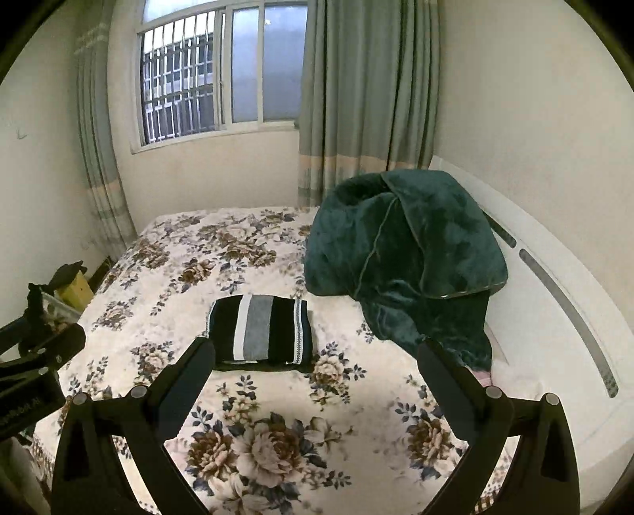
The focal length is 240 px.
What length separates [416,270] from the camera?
85.9cm

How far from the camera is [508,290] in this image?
754mm

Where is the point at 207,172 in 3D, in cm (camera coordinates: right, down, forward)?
(-79.1, -68.9, 153.5)

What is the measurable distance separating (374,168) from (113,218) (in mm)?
2122

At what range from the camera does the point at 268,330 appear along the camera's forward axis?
639 millimetres

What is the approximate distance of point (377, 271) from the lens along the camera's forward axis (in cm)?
86.4

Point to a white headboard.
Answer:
(555, 301)

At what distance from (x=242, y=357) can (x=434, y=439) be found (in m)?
0.582

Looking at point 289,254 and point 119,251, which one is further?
point 119,251

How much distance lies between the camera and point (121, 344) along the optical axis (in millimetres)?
659

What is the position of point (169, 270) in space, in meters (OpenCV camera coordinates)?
(-0.697, 0.014, 1.003)

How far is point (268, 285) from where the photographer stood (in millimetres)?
958

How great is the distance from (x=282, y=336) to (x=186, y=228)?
1052 mm

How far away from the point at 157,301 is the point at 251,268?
1.451 feet

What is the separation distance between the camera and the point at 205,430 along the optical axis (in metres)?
0.497

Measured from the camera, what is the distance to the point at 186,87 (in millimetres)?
1273

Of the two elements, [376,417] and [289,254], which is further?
[289,254]

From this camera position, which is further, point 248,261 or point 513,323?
point 248,261
